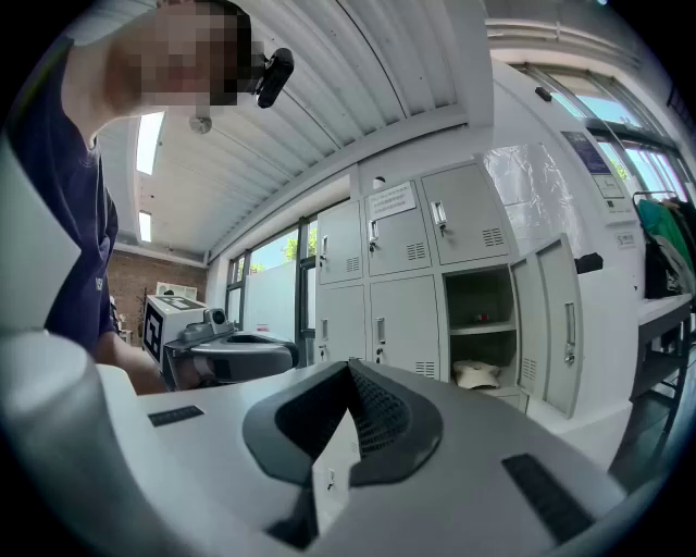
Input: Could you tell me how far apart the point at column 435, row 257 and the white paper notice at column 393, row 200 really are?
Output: 32.6 cm.
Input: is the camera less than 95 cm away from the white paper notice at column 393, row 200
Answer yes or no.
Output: Yes.
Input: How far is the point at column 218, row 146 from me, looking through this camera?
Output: 112.9 cm.
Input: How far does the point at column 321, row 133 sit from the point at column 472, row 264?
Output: 169.4 cm.
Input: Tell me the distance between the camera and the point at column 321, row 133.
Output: 126.1 cm.
